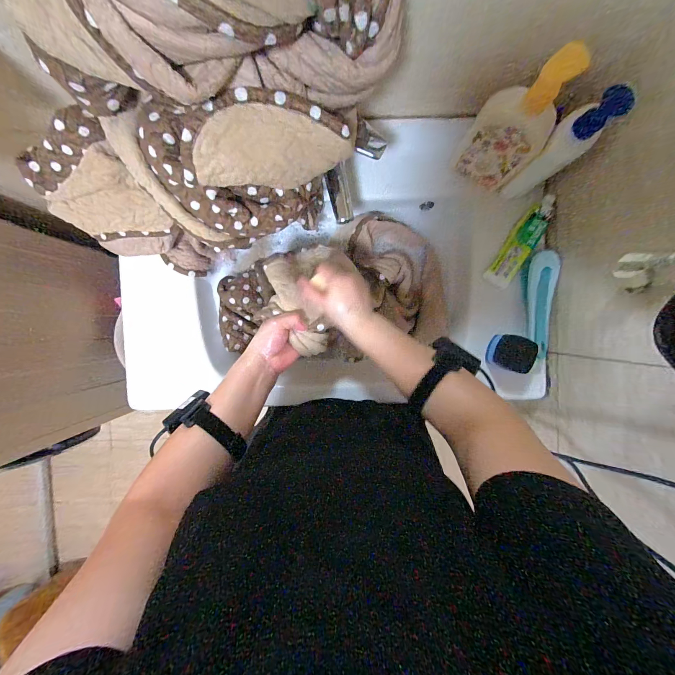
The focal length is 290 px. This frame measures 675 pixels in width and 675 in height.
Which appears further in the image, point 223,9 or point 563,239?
point 563,239

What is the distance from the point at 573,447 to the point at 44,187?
910mm

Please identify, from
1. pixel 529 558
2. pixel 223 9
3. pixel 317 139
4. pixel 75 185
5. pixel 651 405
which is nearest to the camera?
pixel 223 9

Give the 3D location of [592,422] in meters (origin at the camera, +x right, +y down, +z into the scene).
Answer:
(0.396, 0.132, 0.455)

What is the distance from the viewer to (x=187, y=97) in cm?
25.8

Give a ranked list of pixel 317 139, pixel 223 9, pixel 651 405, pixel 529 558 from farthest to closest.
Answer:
pixel 651 405
pixel 317 139
pixel 529 558
pixel 223 9

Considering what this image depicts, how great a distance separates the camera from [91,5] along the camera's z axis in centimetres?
21.1

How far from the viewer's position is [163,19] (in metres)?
0.23

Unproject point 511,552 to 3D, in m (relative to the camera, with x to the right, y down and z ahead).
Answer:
(0.154, 0.191, 0.259)

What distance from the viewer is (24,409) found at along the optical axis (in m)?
0.79

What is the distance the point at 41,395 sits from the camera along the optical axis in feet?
2.69

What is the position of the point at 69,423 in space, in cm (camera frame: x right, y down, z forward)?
(-83.9, 26.9, 91.7)

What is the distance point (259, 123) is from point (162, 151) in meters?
0.12

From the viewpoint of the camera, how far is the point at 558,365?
0.53 meters

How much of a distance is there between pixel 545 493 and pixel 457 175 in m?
0.53

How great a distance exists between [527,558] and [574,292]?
17.06 inches

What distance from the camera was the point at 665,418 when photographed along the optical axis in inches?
13.94

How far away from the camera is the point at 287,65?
0.29 m

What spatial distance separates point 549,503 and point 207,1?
477 millimetres

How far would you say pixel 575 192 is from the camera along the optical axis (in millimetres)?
493

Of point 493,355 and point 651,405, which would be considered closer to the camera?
point 651,405

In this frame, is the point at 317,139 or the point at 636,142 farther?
the point at 636,142

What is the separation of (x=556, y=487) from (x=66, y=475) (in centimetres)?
189.8
